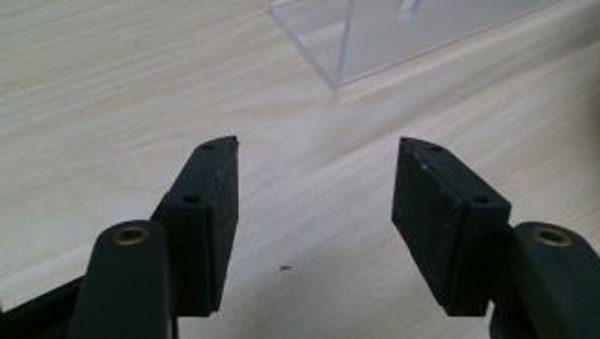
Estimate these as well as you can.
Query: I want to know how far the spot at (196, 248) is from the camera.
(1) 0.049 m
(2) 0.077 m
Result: (2)
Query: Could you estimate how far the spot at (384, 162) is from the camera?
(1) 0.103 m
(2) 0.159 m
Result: (2)
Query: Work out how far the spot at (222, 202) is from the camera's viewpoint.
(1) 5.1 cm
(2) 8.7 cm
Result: (2)
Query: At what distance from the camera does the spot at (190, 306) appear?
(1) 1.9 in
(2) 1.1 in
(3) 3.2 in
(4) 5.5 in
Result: (3)
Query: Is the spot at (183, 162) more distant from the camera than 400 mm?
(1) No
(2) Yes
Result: (1)
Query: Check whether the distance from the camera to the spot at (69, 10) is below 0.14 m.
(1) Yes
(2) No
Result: (2)
